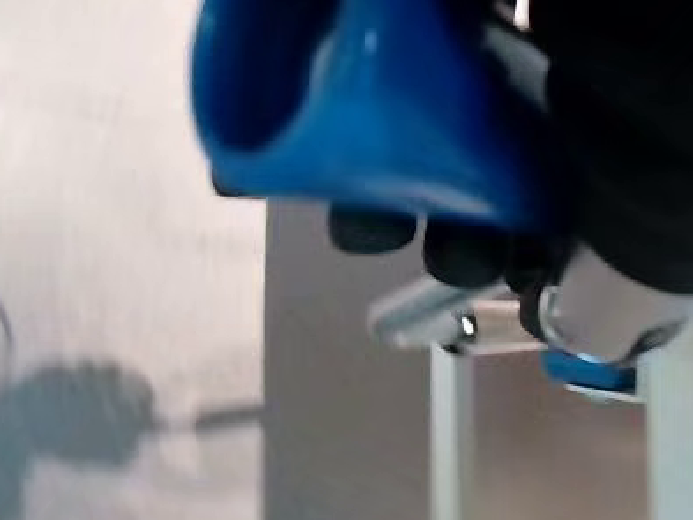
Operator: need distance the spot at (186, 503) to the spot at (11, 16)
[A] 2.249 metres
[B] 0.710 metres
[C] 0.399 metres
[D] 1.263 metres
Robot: C
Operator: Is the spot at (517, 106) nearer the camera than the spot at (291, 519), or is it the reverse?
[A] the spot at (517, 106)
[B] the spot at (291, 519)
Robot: A
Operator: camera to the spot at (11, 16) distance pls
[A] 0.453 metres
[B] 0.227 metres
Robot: A
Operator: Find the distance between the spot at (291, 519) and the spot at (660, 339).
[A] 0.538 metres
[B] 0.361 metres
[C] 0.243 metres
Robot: A
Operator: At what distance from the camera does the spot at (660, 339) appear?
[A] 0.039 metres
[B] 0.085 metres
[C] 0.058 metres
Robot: B
